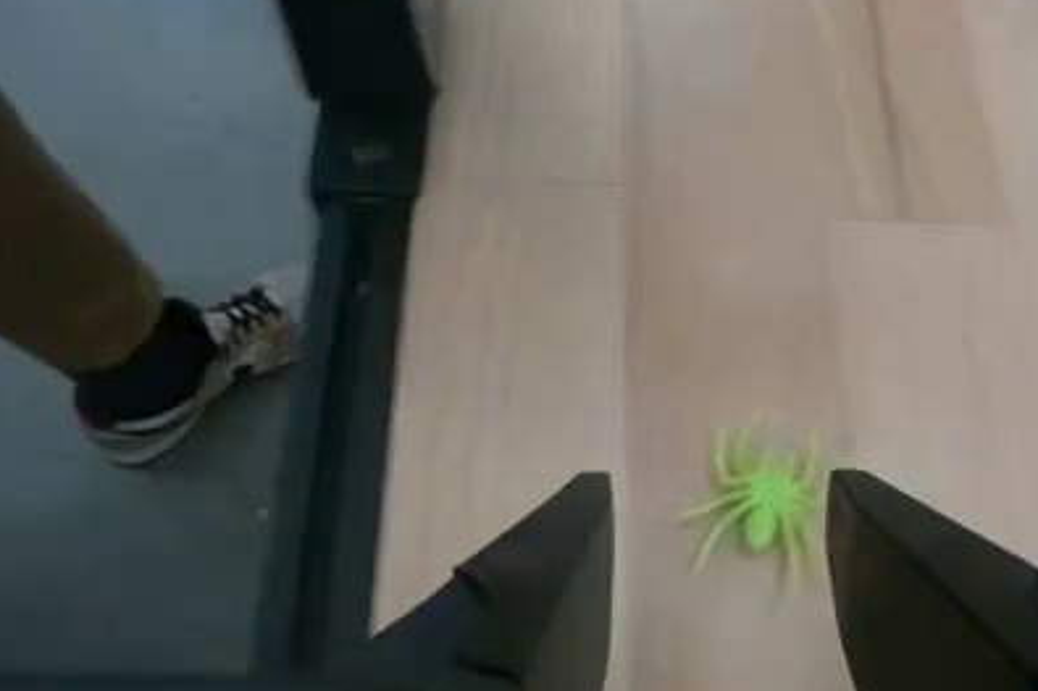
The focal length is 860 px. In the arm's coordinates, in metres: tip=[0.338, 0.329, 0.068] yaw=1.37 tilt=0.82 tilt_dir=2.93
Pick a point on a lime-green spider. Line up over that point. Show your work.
Lime-green spider: at (768, 484)
Spot straight below the gripper: (672, 610)
Offset right in the picture ≈ 0.021 m
Offset up in the picture ≈ 0.027 m
Picture right, in the arm's axes = (cos(yaw), sin(yaw)) = (cos(1.37), sin(1.37)) = (0.199, 0.980)
Picture up, in the arm's axes = (-sin(yaw), cos(yaw)) = (-0.980, 0.199)
Move = offset right × picture right + offset up × picture up = 0.021 × (0.199, 0.980) + 0.027 × (-0.980, 0.199) = (-0.022, 0.026) m
Goal = tip + move = (0.338, 0.329) + (-0.022, 0.026) = (0.316, 0.355) m
Distance to move = √((-0.022)² + 0.026²) = 0.034 m
Lined up already (within 0.02 m)? 0.034 ≥ 0.02, so no
